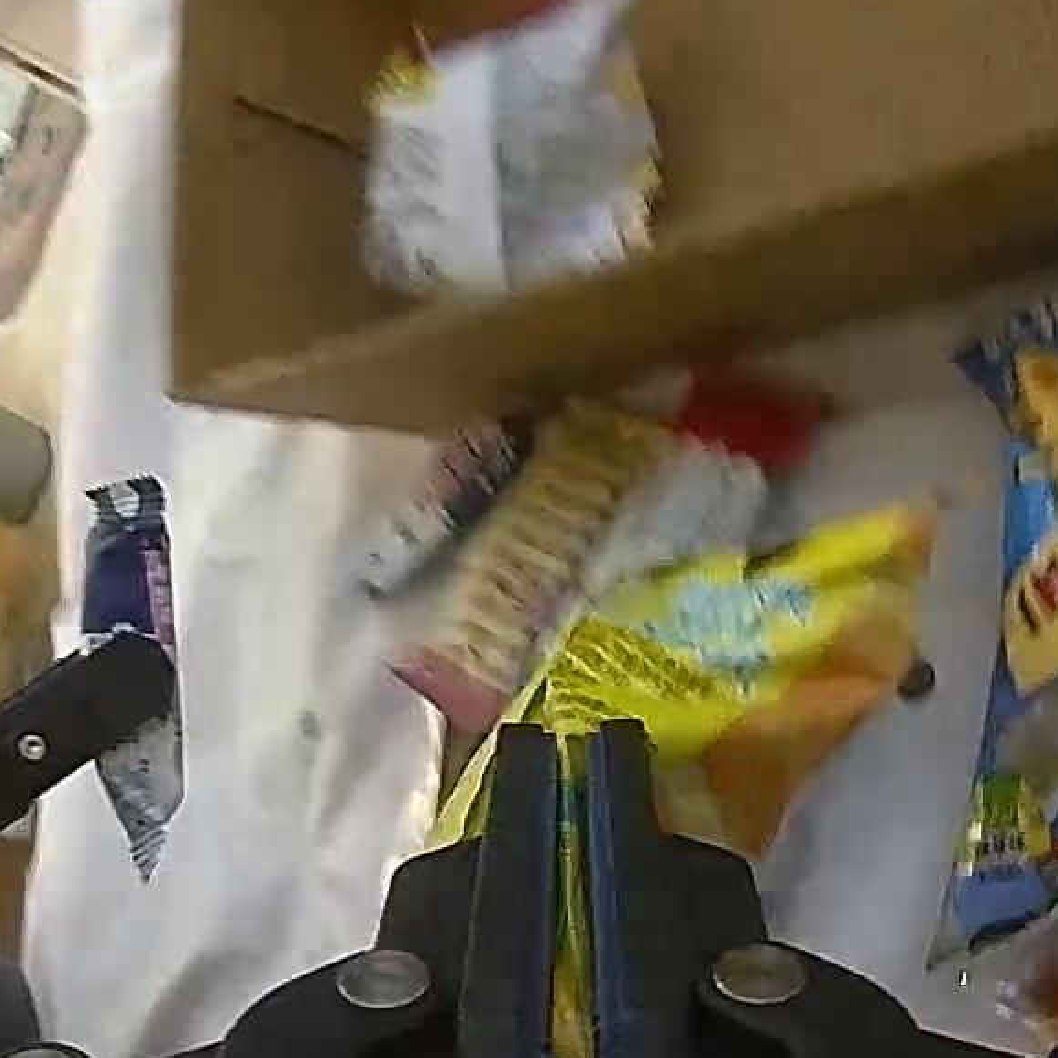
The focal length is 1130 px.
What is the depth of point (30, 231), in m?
2.263
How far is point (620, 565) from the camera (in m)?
0.278
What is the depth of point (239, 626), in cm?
38.6
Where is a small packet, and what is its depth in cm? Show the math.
Pixel: (517, 138)
Endpoints: (369, 153), (650, 120)
Size in pixels = sqrt((650 - 369)**2 + (153 - 120)**2) = 283 px
Actual size ~ 7.9 cm
Depth = focal length * actual size / size in pixels = 1130 * 7.9 / 283 = 31.5 cm
